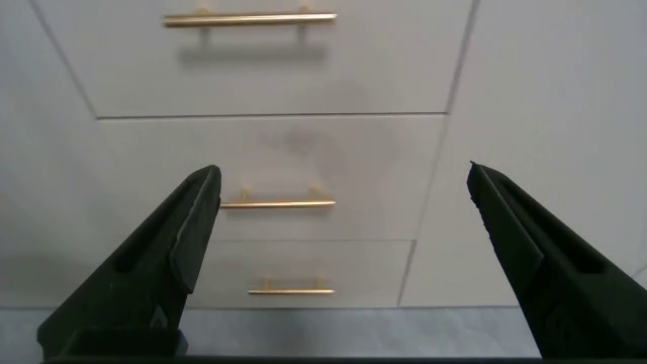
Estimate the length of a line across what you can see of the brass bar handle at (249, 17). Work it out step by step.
Physical size ~ 14.3 cm
Endpoints: (163, 19), (337, 16)
Size in the image = sqrt((337 - 163)**2 + (19 - 16)**2) = 174 px
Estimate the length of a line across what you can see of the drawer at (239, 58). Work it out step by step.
Physical size ~ 37.8 cm
Endpoints: (67, 58), (457, 58)
Size in the image = 457 - 67 = 390 px
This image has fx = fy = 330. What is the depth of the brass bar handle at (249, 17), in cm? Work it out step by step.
Depth = focal length * physical size / size in the image = 330 * 14.3 / 174 = 27.1 cm
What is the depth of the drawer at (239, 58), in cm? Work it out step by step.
Depth = focal length * physical size / size in the image = 330 * 37.8 / 390 = 32.0 cm
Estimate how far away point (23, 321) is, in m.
0.790
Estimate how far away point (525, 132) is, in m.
0.384
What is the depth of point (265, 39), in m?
0.306
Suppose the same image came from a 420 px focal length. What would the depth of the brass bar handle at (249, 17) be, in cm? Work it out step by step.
Depth = focal length * physical size / size in the image = 420 * 14.3 / 174 = 34.5 cm
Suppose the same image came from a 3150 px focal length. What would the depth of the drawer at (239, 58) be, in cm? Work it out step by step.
Depth = focal length * physical size / size in the image = 3150 * 37.8 / 390 = 305.3 cm
